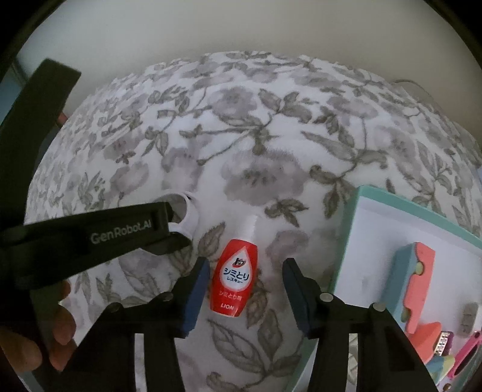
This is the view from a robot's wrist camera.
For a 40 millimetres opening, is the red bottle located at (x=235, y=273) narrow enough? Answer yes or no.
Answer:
yes
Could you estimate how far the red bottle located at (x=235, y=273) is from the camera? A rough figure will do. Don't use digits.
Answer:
one hundred seventeen millimetres
